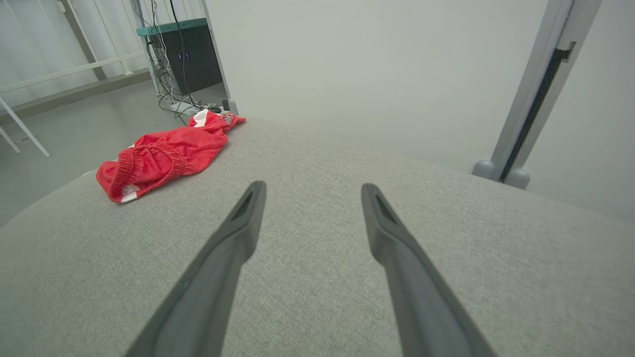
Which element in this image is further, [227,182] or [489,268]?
[227,182]

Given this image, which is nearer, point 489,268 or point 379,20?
point 489,268

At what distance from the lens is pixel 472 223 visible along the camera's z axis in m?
0.257

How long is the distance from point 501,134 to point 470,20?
0.242 meters

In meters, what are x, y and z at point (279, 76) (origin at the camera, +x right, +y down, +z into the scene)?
(-0.129, -0.343, 0.830)

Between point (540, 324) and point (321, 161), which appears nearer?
point (540, 324)

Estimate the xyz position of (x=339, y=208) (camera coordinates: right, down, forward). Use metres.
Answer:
(0.027, 0.039, 0.284)

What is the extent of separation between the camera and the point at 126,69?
2.452 metres

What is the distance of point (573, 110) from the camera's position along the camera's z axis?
0.422 m

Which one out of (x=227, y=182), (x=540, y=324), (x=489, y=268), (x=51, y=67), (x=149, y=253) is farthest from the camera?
(x=51, y=67)

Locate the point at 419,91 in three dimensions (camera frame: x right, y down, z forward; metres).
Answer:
(0.246, -0.202, 0.574)

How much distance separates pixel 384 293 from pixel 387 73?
547 mm

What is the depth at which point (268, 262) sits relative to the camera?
9.07 inches

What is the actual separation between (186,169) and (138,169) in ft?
0.196

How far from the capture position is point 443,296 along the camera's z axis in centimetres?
6.1

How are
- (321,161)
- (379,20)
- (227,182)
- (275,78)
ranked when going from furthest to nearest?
(275,78) > (379,20) > (321,161) > (227,182)

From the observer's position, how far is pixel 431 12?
0.482m

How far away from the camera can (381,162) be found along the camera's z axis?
14.74 inches

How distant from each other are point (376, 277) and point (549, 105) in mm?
506

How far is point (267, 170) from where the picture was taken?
0.361 m

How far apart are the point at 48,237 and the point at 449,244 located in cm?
48.7

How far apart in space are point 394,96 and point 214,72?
1.781 metres

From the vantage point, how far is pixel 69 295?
0.748ft
